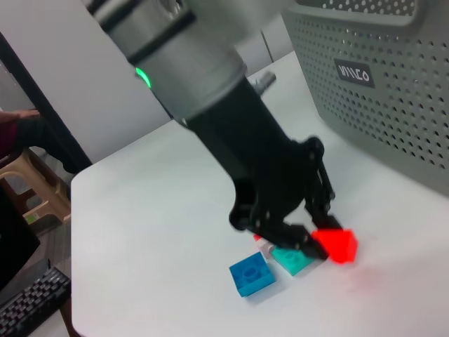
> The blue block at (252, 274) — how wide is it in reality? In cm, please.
About 3.3 cm, judging by the image.
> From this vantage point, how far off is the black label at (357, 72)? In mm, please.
365 mm or so.
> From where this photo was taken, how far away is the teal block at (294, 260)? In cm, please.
It's about 35.4 cm away.
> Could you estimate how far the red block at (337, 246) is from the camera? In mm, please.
Somewhere near 312 mm.
